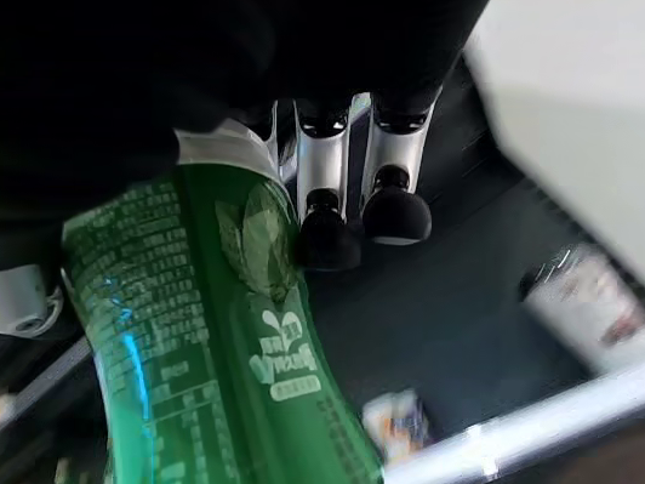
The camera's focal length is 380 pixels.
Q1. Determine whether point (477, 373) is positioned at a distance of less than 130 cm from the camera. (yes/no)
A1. yes

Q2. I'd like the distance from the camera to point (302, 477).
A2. 6.9 cm

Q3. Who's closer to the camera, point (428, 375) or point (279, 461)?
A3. point (279, 461)

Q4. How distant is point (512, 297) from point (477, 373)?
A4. 12.4 cm

